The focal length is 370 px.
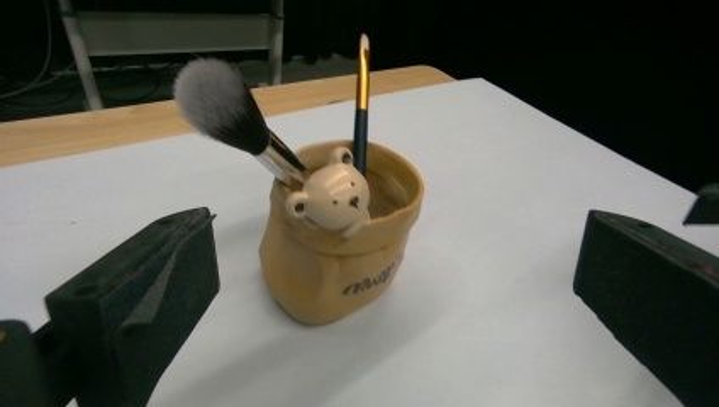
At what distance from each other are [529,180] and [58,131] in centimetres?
44.0

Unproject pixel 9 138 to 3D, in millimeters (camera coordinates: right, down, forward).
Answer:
(-289, -54, 301)

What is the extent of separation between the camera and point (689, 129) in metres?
0.768

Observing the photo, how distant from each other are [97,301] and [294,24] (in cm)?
221.6

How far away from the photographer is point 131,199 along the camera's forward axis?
252 millimetres

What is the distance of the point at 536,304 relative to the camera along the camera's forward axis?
0.825ft

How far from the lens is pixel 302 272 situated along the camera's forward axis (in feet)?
0.599

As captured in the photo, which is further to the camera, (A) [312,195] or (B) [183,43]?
(B) [183,43]

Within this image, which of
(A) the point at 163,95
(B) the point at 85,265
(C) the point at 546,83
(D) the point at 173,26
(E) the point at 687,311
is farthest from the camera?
(A) the point at 163,95

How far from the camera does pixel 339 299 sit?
19.2cm

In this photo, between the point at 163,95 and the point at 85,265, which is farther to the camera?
the point at 163,95

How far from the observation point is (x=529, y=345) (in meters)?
0.226

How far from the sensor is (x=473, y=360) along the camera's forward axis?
0.692 feet

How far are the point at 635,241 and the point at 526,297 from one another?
0.197 metres

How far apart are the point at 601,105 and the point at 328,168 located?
989 mm

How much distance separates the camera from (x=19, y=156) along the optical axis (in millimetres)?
289

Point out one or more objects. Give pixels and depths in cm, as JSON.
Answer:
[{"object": "pot", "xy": [339, 255], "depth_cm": 17.1}, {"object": "fluffy makeup brush", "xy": [219, 104], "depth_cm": 12.5}, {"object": "gold ferrule", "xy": [363, 94], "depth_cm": 20.7}]

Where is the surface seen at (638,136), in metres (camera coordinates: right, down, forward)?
(0.646, -0.157, 0.848)
